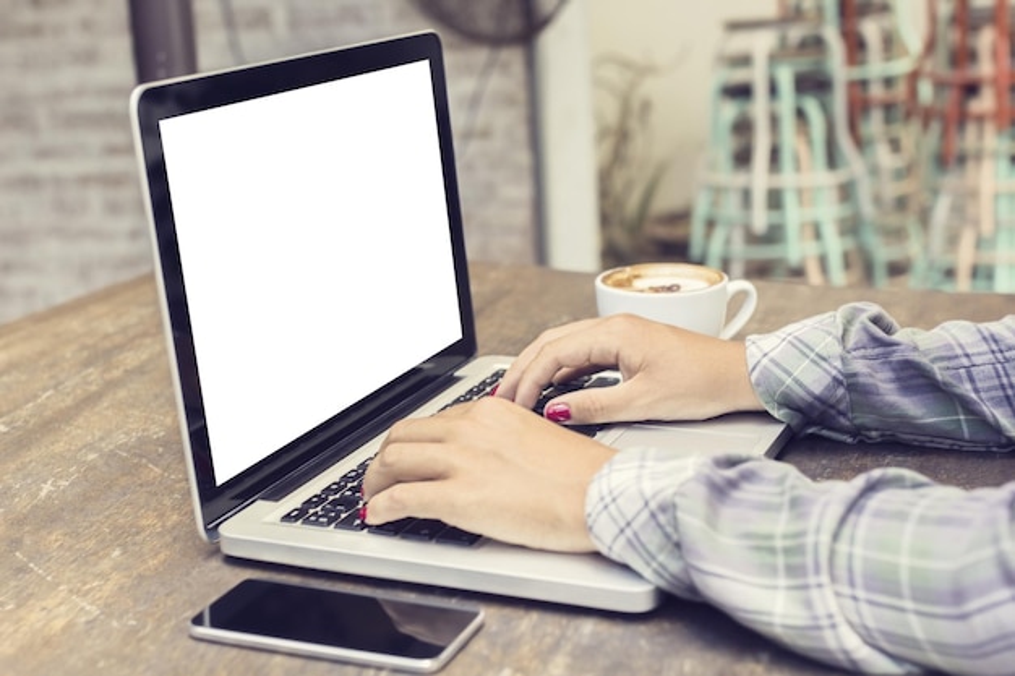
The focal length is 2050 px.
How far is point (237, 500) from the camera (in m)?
1.102
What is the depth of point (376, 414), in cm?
124.2
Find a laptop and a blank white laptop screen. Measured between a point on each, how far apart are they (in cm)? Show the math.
Laptop: at (336, 315), depth ≈ 120.5 cm
Blank white laptop screen: at (315, 243), depth ≈ 118.4 cm
Gap across the image ≈ 4.2 cm
Depth gap = 120.5 - 118.4 = 2.1 cm
Total distance = √(gap across the image² + depth gap²) = √(4.2² + 2.1²) = 4.7 cm
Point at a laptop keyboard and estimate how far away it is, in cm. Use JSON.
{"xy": [415, 529], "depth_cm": 105.8}
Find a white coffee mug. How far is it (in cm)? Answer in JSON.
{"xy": [676, 295], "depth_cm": 133.8}
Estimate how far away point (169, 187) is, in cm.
105.9
